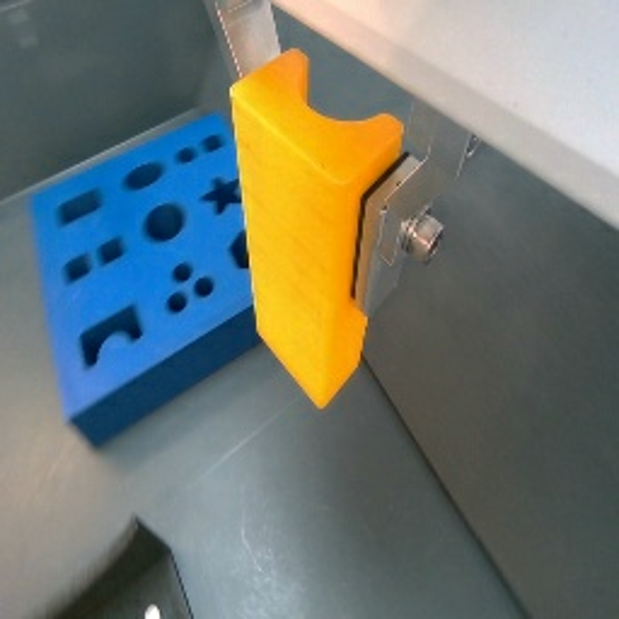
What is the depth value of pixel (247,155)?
about 13 cm
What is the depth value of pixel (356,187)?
about 10 cm
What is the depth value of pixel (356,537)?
about 30 cm
